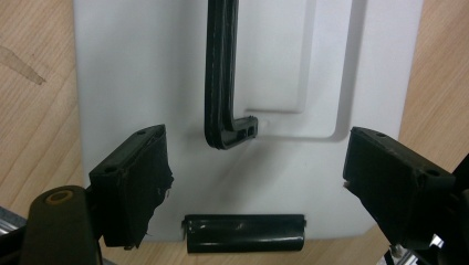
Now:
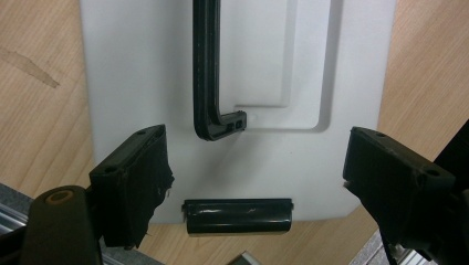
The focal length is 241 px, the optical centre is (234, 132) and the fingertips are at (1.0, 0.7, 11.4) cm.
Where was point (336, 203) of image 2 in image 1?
[353, 220]
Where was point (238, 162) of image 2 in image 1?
[247, 174]
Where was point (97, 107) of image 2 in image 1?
[89, 107]
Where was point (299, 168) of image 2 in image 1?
[313, 181]
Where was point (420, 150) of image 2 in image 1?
[438, 162]
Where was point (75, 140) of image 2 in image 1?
[62, 144]
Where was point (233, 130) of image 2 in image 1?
[244, 137]
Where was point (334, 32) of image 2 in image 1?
[356, 32]
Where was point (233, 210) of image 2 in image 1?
[239, 227]
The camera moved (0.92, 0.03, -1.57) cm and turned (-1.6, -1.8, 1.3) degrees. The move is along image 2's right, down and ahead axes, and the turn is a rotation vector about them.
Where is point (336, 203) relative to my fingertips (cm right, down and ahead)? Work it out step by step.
In image 1: (353, 220)
Lens distortion: small
Corrected for the turn = (353, 220) rotated by (1.6, 1.8, -1.3) degrees = (363, 211)
Shift in x = 363 − 336 = 27 px
Pixels from centre = 363 − 234 = 129 px
Depth = (focal length × move right − pixels from centre × move ahead) / shift = (241 × 0.92 − 129 × (-1.57)) / 27 = (221.72 − (-202.53)) / 27 = 424.25 / 27 = 15.7 cm
Right of the camera = (x − centre x) × depth / focal length = (336 − 234) × 15.7 / 241 = 6.6 cm
Down from the camera = (y − centre y) × depth / focal length = (203 − 132) × 15.7 / 241 = 4.6 cm
From the fingertips = (right, down, depth) − fingertips = (6.6, 4.6, 15.7) − (1.0, 0.7, 11.4) = (5.6, 3.9, 4.3) cm
Between the fingers? no
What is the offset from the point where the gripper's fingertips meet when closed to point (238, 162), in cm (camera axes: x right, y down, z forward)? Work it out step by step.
In image 1: (247, 174)
Lens distortion: small
Corrected for the turn = (247, 174) rotated by (1.6, 1.8, -1.3) degrees = (255, 167)
Shift in x = 255 − 238 = 17 px
Pixels from centre = 255 − 234 = 21 px
Depth = (focal length × move right − pixels from centre × move ahead) / shift = (241 × 0.92 − 21 × (-1.57)) / 17 = (221.72 − (-32.97)) / 17 = 254.69 / 17 = 15.0 cm
Right of the camera = (x − centre x) × depth / focal length = (238 − 234) × 15.0 / 241 = 0.2 cm
Down from the camera = (y − centre y) × depth / focal length = (162 − 132) × 15.0 / 241 = 1.9 cm
From the fingertips = (right, down, depth) − fingertips = (0.2, 1.9, 15.0) − (1.0, 0.7, 11.4) = (-0.8, 1.2, 3.6) cm
Between the fingers? no
